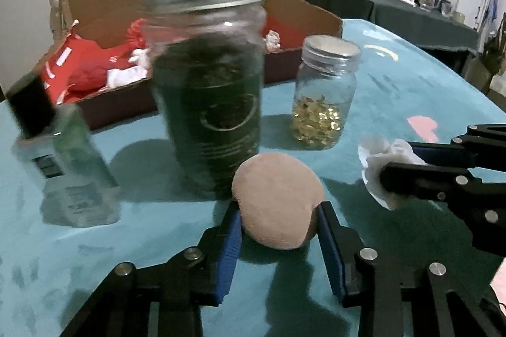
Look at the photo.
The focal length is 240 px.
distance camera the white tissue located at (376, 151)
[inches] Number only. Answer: 5.3
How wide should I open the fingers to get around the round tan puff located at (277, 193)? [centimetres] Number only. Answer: 4.3
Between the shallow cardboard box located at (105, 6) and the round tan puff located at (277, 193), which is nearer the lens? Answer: round tan puff
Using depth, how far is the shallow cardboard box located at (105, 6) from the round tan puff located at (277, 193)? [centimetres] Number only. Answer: 42.4
